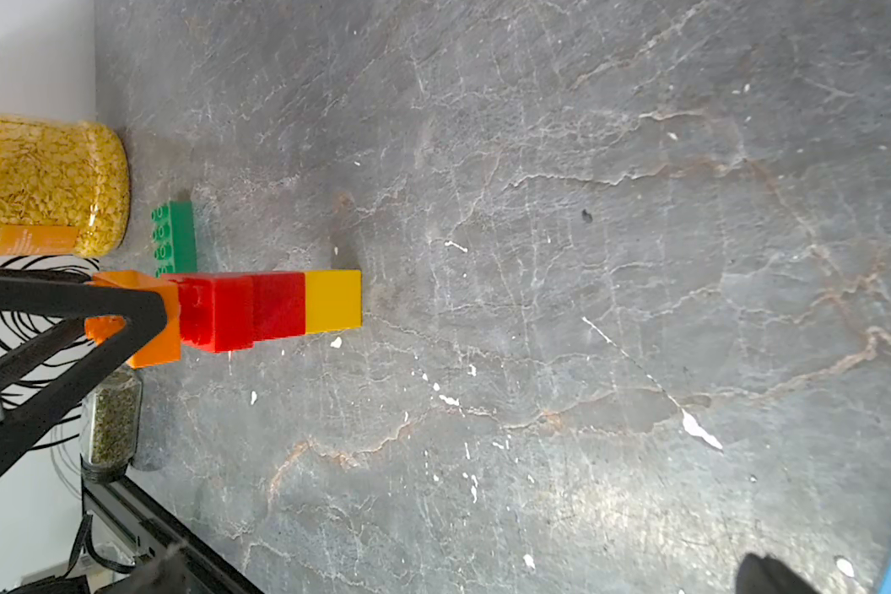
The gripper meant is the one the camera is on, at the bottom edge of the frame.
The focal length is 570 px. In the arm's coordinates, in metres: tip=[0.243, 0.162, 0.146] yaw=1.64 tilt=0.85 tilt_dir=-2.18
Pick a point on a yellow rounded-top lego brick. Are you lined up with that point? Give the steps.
Yellow rounded-top lego brick: pixel (332, 285)
Where the gripper would land if it went straight down: (729, 430)
Error right in the picture: about -0.203 m
Error up in the picture: about 0.046 m
Picture right, in the arm's axes = (cos(yaw), sin(yaw)) = (cos(1.64), sin(1.64)) = (-0.069, 0.998)
Picture up, in the arm's axes = (-sin(yaw), cos(yaw)) = (-0.998, -0.069)
Move = error right * picture right + error up * picture up = -0.203 * (-0.069, 0.998) + 0.046 * (-0.998, -0.069) = (-0.032, -0.206) m
New position = tip + move = (0.243, 0.162) + (-0.032, -0.206) = (0.211, -0.044) m
Distance to move = sqrt((-0.032)^2 + (-0.206)^2) = 0.208 m
Lined up (within 0.02 m)? 0.208 >= 0.02, so no
